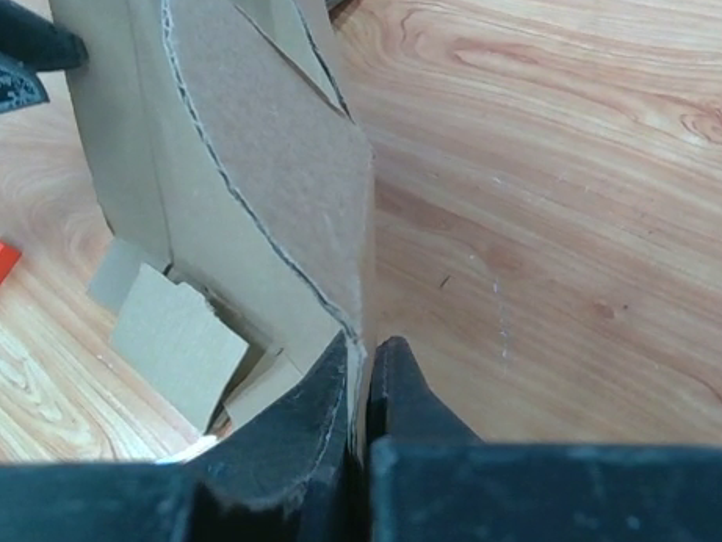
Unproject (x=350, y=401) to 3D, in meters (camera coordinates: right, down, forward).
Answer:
(-0.001, 0.020, 0.102)

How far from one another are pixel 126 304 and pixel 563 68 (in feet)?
0.840

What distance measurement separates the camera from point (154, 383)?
343mm

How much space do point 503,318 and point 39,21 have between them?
0.243m

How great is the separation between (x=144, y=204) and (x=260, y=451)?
0.286m

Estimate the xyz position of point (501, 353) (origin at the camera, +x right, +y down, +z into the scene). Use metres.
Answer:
(0.060, 0.035, 0.283)

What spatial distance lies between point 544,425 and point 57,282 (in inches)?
11.56

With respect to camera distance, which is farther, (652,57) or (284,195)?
(652,57)

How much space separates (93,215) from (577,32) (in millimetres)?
298

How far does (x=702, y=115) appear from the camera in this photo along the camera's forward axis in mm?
290

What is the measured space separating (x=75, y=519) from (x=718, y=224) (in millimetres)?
287

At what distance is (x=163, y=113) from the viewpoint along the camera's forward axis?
0.295 meters

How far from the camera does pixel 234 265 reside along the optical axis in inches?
12.46

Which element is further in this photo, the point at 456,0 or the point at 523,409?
the point at 456,0

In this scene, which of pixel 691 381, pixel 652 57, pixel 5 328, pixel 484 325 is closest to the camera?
pixel 691 381

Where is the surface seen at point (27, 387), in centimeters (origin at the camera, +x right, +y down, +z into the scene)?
(-18.3, 6.4, 38.0)

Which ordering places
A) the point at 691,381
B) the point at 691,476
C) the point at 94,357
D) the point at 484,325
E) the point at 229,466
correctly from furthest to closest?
the point at 94,357
the point at 484,325
the point at 691,381
the point at 229,466
the point at 691,476

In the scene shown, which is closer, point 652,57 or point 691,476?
point 691,476

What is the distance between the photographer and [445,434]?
87 millimetres

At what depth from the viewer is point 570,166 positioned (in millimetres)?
305

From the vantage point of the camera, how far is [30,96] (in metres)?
0.280

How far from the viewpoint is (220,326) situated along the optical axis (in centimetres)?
31.9

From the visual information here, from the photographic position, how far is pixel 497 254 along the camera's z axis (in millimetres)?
302
